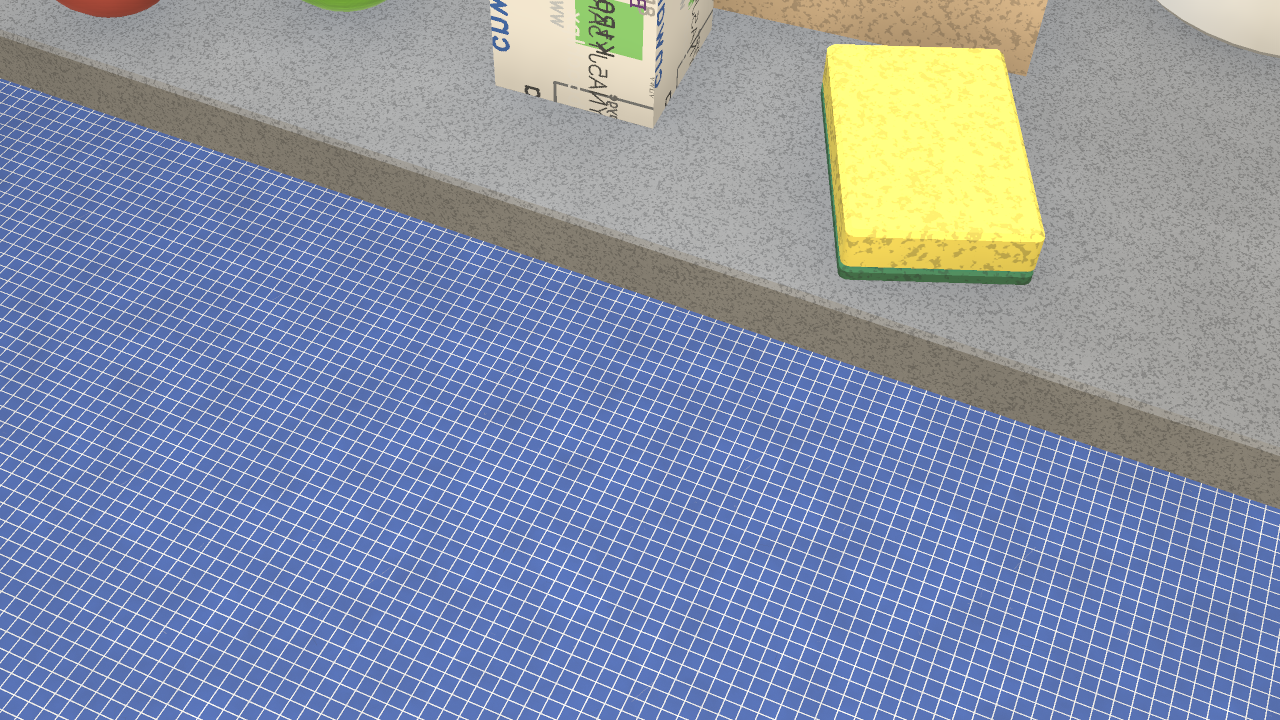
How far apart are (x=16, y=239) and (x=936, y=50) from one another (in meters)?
1.48

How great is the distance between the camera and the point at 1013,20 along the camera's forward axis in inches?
23.28

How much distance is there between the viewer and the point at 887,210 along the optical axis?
517 millimetres

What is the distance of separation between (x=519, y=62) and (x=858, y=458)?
3.483 feet

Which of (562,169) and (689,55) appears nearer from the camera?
(562,169)

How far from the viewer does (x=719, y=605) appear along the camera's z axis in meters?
1.45

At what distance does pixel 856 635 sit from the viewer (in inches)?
56.49

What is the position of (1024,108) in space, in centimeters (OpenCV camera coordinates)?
(15.9, -10.4, 59.5)

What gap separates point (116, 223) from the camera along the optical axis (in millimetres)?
1787

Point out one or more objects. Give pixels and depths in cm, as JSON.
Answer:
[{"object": "sponge", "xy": [927, 166], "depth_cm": 53.3}]

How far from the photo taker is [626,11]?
543mm

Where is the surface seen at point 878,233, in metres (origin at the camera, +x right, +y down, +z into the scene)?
(0.085, -0.045, 0.511)

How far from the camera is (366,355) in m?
1.66

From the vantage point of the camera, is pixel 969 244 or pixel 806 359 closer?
pixel 969 244

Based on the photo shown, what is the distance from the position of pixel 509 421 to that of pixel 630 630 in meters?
0.29

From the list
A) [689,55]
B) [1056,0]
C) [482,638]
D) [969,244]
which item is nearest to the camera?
[969,244]

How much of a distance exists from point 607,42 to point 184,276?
1.29 meters

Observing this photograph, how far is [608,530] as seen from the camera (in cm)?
150.9
